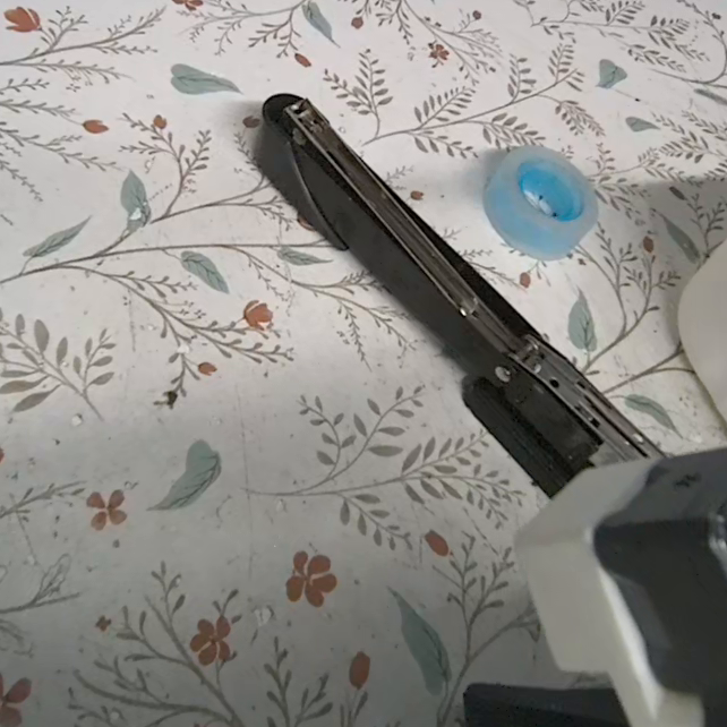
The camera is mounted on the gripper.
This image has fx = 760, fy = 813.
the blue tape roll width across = 50 mm
